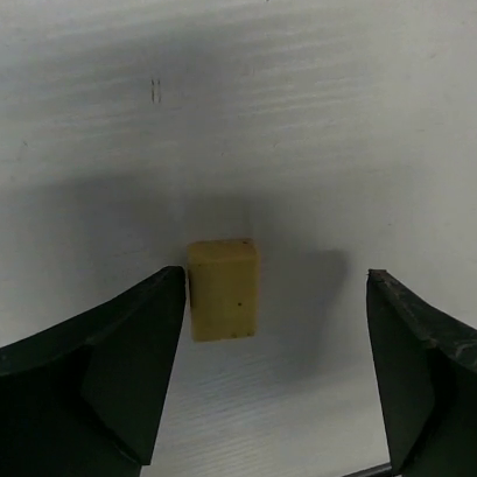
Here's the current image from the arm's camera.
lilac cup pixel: can't see any lilac cup
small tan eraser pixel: [224, 288]
